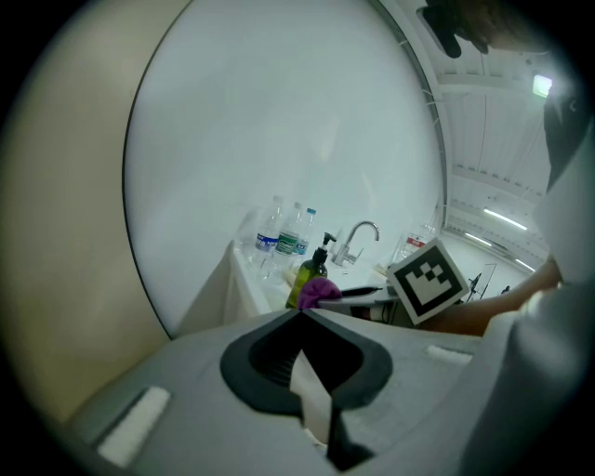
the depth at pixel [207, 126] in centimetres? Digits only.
27.9
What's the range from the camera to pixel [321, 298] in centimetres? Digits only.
20.8
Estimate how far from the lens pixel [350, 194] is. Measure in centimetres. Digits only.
65.3
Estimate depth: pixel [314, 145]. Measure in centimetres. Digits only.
46.4
